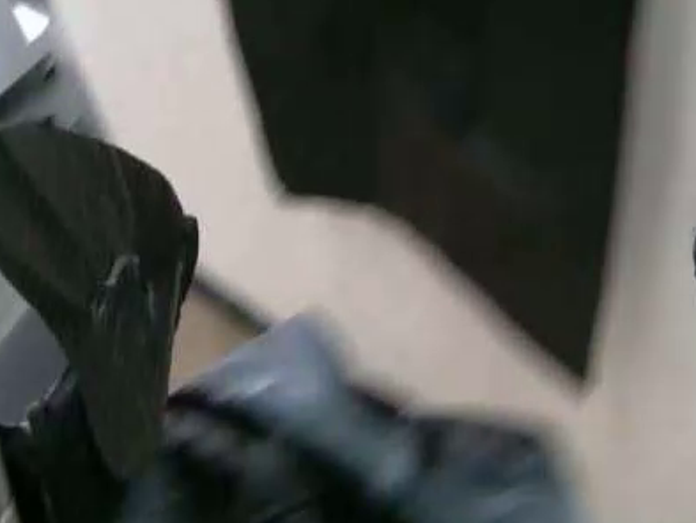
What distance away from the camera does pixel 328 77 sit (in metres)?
0.401

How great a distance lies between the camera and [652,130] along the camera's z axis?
31.9 centimetres

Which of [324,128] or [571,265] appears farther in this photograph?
[324,128]

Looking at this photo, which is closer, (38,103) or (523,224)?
(523,224)

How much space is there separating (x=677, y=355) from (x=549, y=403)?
0.139 metres

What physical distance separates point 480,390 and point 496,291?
0.638 ft

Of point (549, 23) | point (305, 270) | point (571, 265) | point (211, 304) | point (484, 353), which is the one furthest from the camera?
point (211, 304)

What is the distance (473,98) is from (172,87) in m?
0.444

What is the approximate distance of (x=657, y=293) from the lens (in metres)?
0.373

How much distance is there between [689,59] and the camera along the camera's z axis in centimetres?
28.5

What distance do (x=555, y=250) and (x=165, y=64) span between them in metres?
0.480

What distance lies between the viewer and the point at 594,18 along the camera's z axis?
230 millimetres

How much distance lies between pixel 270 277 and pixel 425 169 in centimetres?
39.8

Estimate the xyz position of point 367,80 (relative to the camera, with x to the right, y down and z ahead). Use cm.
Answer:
(1.3, -8.9, 37.6)

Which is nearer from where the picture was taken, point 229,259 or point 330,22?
point 330,22

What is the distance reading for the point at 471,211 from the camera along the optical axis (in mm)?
369

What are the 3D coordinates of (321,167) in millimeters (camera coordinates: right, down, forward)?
(-21, -58, 474)

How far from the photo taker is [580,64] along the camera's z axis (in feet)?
0.813

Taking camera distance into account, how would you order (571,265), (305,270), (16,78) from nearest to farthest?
1. (571,265)
2. (305,270)
3. (16,78)

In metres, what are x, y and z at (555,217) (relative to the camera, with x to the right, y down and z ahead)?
(0.113, -0.018, 0.309)

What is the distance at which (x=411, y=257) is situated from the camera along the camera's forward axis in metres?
0.531

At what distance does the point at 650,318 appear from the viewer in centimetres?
38.7

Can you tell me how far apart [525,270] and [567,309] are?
0.031m
